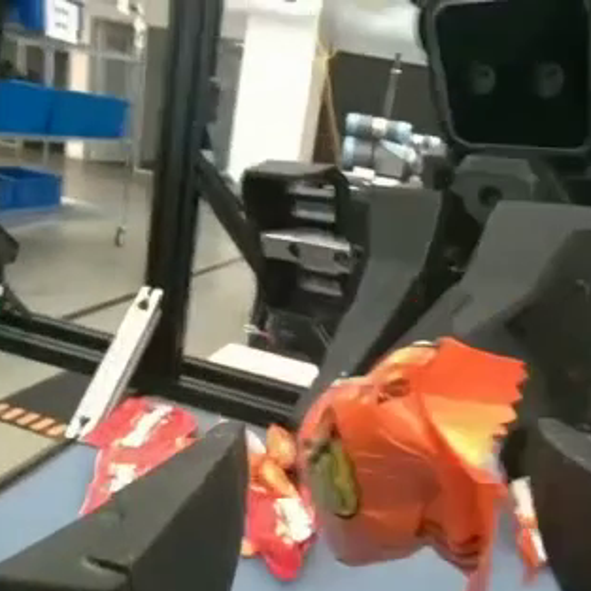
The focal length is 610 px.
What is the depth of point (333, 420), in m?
0.097
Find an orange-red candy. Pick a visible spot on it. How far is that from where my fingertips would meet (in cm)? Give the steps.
Where the fingertips would meet: pixel (390, 446), depth ≈ 10.9 cm
Orange-red candy: pixel (405, 425), depth ≈ 9.1 cm
Forward = object depth - fingertip depth = 9.1 - 10.9 = -1.8 cm
Right of the fingertips ≈ 0.0 cm
Down from the fingertips ≈ -0.6 cm
Total distance = sqrt(forward^2 + right^2 + down^2) = sqrt((-1.8)^2 + 0.0^2 + (-0.6)^2) = 1.9 cm
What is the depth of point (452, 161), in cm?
18.6
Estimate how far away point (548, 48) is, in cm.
15.1
